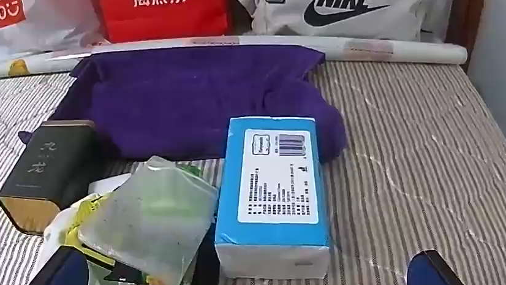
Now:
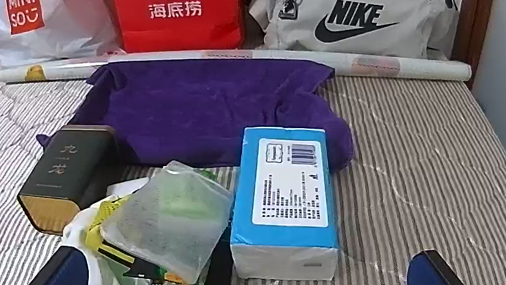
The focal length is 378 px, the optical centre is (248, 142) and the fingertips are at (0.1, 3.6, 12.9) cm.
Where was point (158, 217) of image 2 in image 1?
[138, 217]
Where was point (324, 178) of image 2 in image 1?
[314, 170]
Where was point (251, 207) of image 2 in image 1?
[237, 203]
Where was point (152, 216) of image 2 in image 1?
[133, 216]
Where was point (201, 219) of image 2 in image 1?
[184, 218]
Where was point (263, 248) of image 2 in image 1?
[250, 247]
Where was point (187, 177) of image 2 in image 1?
[169, 173]
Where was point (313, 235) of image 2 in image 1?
[303, 233]
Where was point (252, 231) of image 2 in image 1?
[238, 229]
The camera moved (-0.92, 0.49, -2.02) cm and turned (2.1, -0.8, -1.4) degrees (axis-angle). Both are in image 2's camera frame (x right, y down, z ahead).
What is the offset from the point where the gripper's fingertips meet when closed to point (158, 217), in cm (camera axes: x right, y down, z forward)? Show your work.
Match in image 1: (138, 217)
Lens distortion: too large to triangulate
Depth by eye ≈ 30.1 cm
Right of the camera ≈ -7.5 cm
Down from the camera ≈ 6.2 cm
From the fingertips = (right, down, depth) - fingertips = (-7.5, 6.2, 30.1) - (0.1, 3.6, 12.9) = (-7.6, 2.6, 17.2) cm
Between the fingers? no
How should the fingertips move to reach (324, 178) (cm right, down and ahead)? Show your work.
Match in image 1: (314, 170)
Lens distortion: small
Without the rotation = (314, 170) rotated by (-2.1, 0.8, 1.4) degrees = (319, 186)
Disparity in y = 186 - 178 = 8 px, too small to triangulate
Depth by eye ≈ 35.2 cm
Right of the camera = (x - centre x) × depth / focal length = (324 - 248) × 35.2 / 378 = 7.1 cm
Down from the camera = (y - centre y) × depth / focal length = (178 - 142) × 35.2 / 378 = 3.4 cm
From the fingertips = (right, down, depth) - fingertips = (7.1, 3.4, 35.2) - (0.1, 3.6, 12.9) = (7.0, -0.2, 22.3) cm
Between the fingers? no
